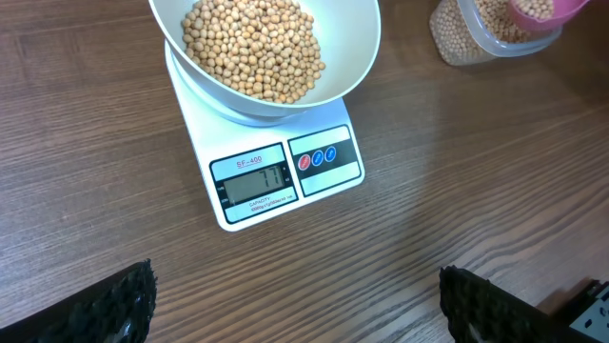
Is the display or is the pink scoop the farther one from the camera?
pink scoop

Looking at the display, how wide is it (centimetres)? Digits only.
2.1

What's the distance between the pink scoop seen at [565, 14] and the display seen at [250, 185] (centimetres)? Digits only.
35.9

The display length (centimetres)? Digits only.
5.0

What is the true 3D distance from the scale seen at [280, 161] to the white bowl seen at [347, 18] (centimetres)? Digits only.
13.7

